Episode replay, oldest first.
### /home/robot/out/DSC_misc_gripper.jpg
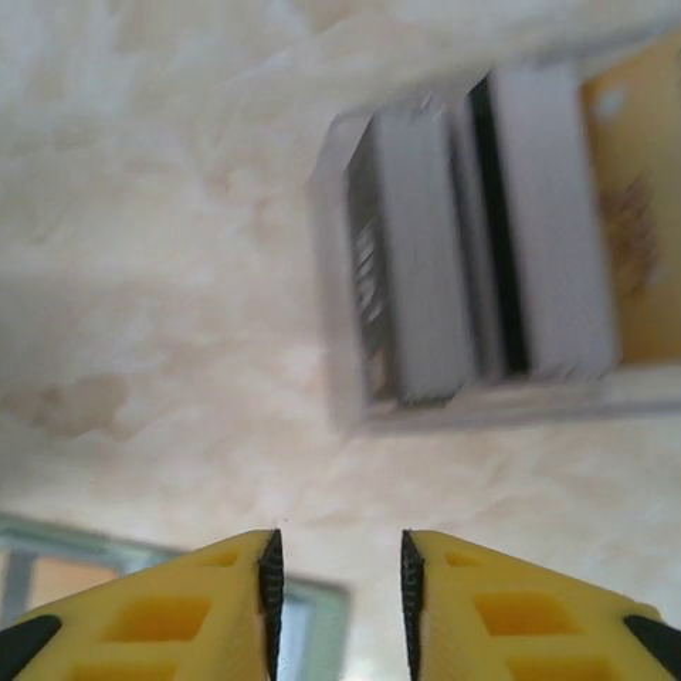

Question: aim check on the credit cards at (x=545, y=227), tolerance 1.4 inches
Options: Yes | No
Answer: No

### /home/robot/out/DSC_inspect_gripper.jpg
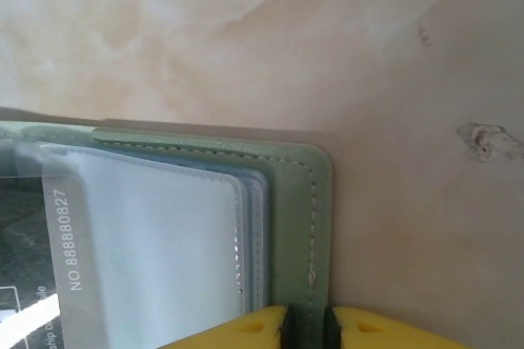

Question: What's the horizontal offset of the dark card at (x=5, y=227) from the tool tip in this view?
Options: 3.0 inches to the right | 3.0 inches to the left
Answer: 3.0 inches to the left

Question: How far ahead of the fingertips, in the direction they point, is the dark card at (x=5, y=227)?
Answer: 0.6 inches.

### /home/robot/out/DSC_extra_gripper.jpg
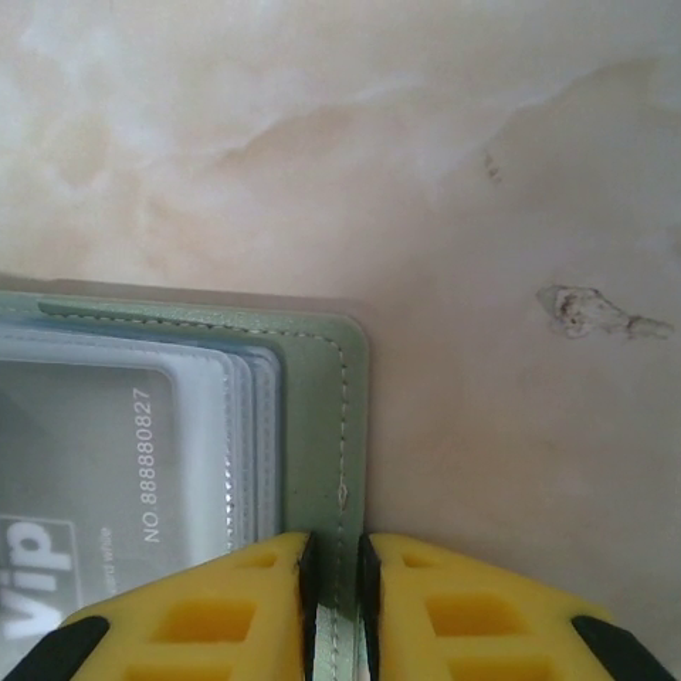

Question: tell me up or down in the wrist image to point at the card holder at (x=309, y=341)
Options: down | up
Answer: up

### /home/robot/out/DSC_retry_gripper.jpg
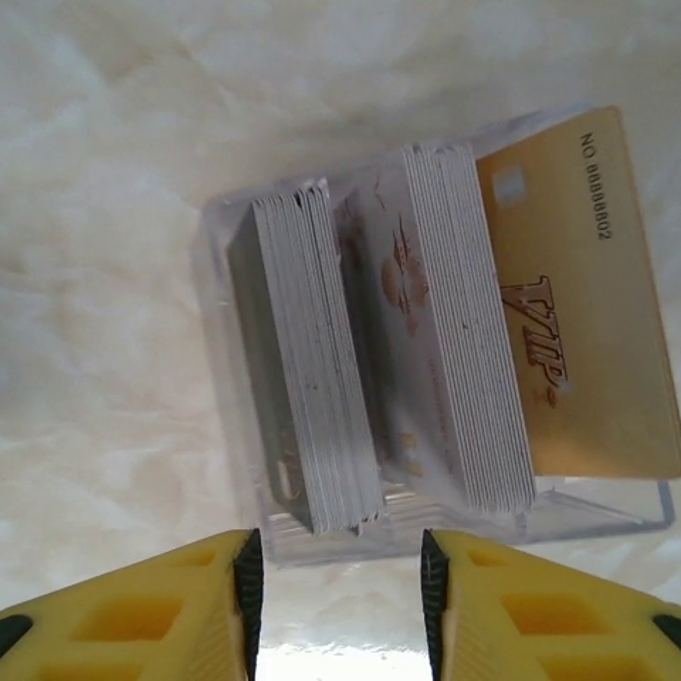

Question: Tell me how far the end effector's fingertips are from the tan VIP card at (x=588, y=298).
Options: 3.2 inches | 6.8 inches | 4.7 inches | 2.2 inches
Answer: 3.2 inches

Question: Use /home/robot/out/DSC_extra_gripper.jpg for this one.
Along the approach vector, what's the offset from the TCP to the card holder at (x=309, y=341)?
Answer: 0.3 inches.

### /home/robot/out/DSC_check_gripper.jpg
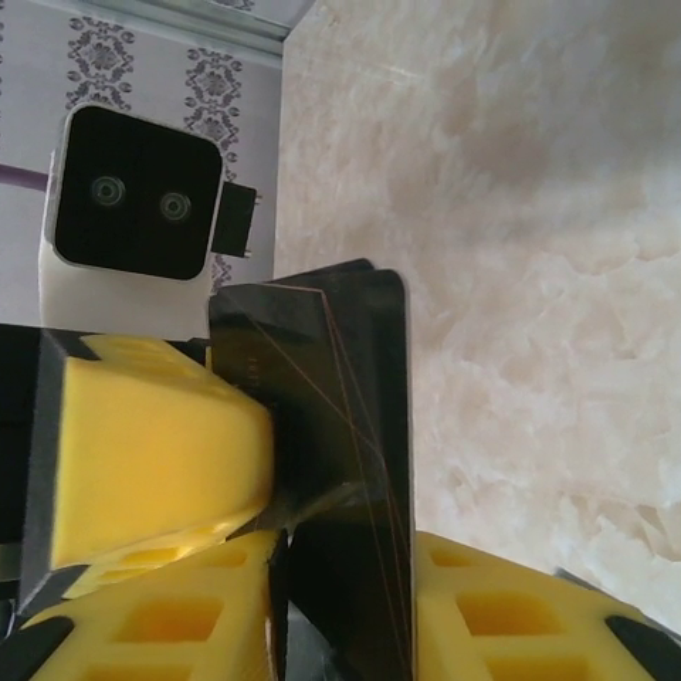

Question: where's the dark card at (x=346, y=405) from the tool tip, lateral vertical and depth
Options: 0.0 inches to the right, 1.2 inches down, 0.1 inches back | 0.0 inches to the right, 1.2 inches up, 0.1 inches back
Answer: 0.0 inches to the right, 1.2 inches up, 0.1 inches back

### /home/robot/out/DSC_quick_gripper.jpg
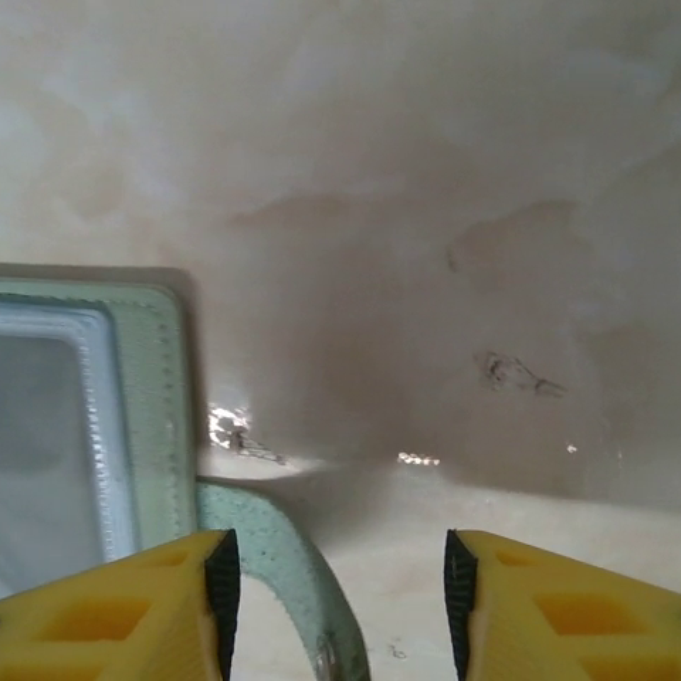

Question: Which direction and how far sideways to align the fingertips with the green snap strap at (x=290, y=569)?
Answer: 0.4 inches to the left.

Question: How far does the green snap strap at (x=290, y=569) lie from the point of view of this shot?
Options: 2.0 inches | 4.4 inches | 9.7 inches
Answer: 4.4 inches

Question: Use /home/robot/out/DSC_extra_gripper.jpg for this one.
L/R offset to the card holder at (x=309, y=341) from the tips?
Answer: 0.2 inches to the left.

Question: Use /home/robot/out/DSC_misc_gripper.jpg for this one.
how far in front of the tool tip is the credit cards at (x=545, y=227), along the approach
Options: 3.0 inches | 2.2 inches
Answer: 3.0 inches

